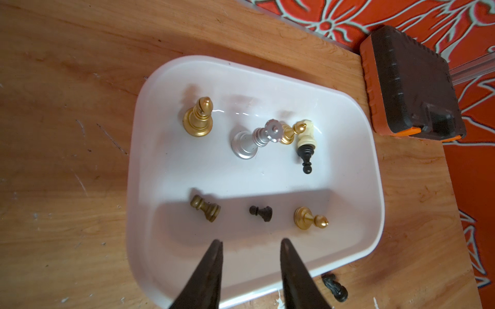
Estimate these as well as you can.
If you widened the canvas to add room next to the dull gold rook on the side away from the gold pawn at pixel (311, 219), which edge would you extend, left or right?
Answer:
left
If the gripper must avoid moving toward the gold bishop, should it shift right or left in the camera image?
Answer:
right
